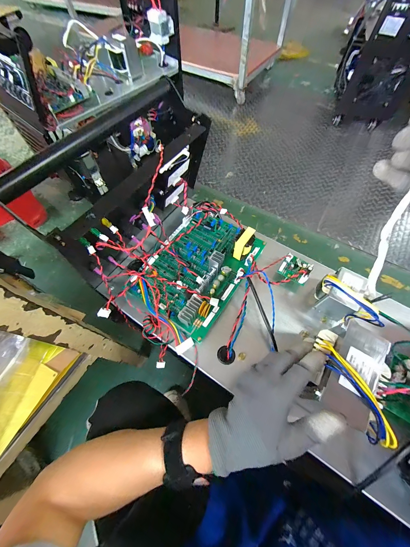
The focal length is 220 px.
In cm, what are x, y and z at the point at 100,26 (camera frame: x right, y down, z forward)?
(-82.5, -196.0, 171.3)

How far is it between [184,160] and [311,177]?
105.6 centimetres

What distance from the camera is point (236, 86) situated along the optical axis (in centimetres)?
143.0

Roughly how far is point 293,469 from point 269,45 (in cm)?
232.2

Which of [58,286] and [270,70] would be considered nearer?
[58,286]

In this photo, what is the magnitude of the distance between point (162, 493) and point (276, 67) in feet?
7.84

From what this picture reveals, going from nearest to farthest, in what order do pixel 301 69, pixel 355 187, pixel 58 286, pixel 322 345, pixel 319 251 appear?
pixel 322 345 → pixel 58 286 → pixel 319 251 → pixel 355 187 → pixel 301 69

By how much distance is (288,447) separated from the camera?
0.694 ft

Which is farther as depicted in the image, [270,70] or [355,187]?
[270,70]

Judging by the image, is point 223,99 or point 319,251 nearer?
point 319,251

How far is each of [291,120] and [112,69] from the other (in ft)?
5.35

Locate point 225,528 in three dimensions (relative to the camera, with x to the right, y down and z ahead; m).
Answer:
(0.032, 0.402, 0.340)

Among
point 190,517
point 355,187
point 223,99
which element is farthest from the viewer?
point 223,99

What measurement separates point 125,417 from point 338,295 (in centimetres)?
36.6

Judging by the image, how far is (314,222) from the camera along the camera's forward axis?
1.00 meters

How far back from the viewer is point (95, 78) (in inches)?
32.99

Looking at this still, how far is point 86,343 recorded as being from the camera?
381 millimetres

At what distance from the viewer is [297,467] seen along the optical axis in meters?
0.48

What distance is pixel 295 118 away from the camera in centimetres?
186.2

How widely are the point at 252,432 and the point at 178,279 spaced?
0.25 metres

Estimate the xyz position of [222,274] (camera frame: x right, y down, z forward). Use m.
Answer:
(0.032, 0.002, 0.388)

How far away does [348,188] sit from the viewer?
112.3 cm

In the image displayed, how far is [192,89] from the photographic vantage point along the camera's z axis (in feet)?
5.02
